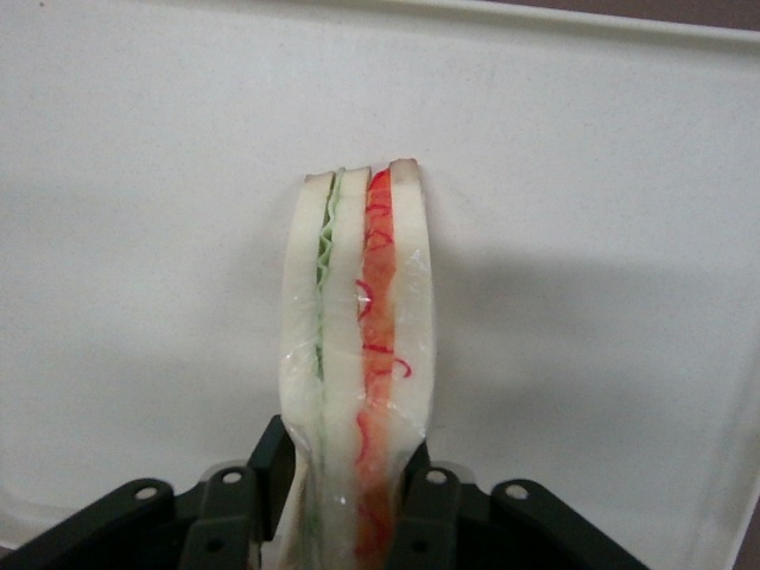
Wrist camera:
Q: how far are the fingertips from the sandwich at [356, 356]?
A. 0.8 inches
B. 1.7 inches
B.
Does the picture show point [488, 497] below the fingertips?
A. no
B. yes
B.
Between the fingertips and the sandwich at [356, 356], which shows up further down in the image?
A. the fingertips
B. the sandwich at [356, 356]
A.
